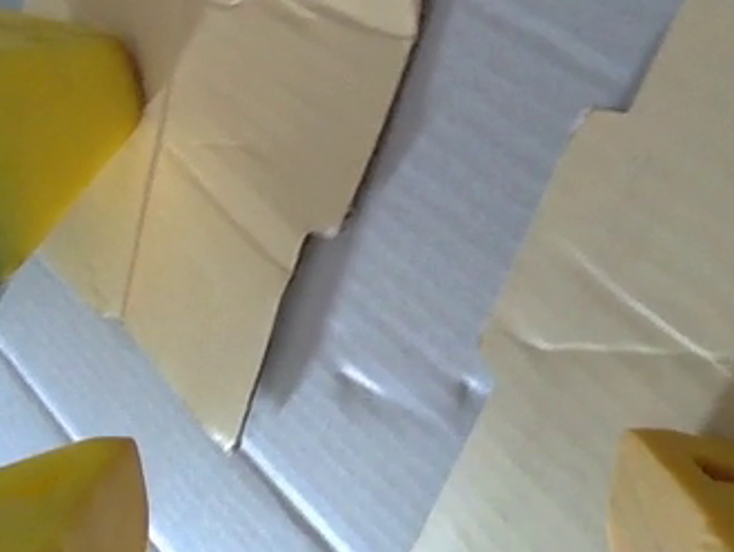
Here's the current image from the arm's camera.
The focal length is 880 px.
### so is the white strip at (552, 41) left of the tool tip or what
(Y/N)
N.

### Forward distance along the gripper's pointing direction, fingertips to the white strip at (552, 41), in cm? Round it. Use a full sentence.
The axial distance from the jaws to the white strip at (552, 41) is 3 centimeters.

